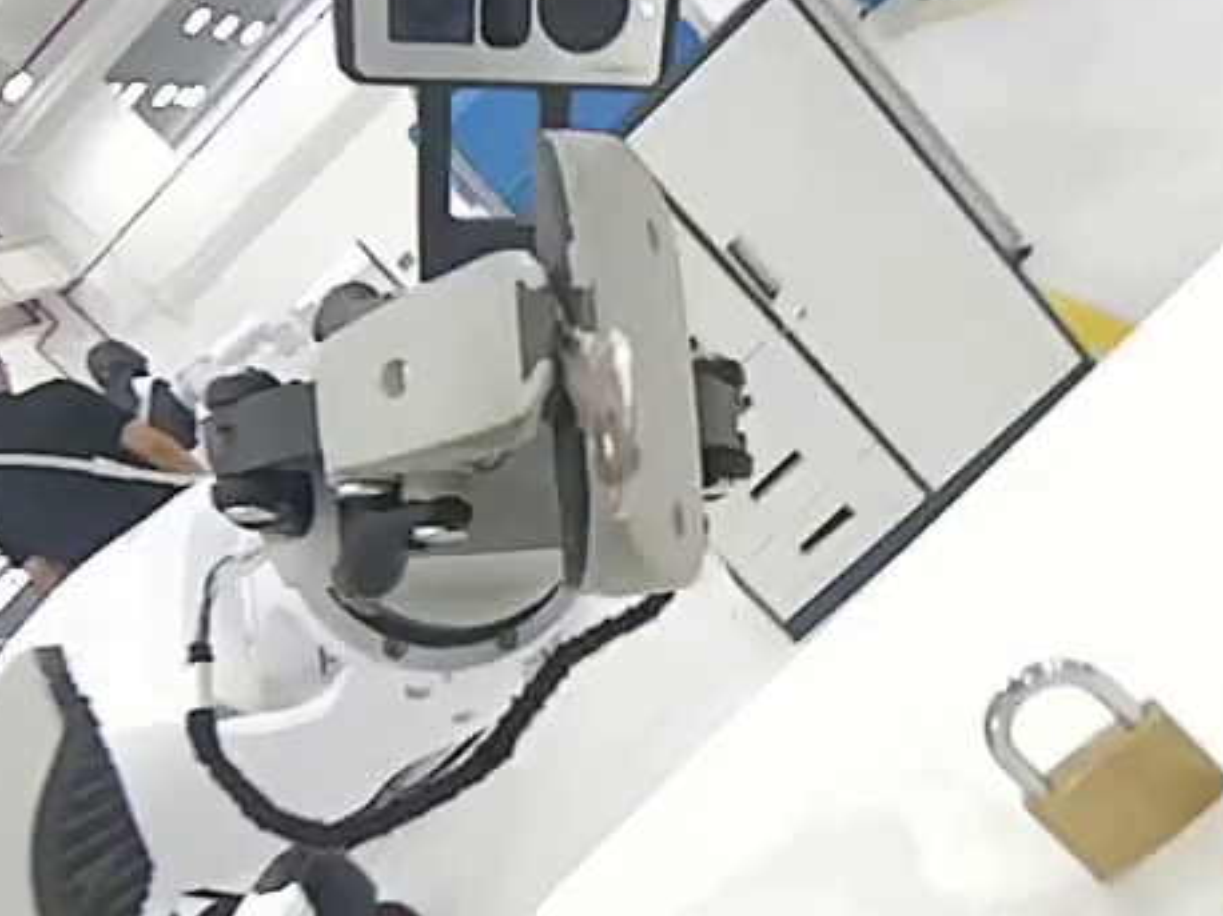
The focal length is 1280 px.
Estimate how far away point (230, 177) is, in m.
5.951
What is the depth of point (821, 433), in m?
2.156
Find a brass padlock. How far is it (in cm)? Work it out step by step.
Pixel: (1138, 783)
Edge pixels: (1034, 818), (1149, 703)
Size in the image = √((1149 - 1034)² + (818 - 703)²) = 163 px
True size ≈ 4.1 cm
Depth = focal length · true size / size in the image = 1280 · 4.1 / 163 = 32.2 cm
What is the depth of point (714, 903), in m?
0.489
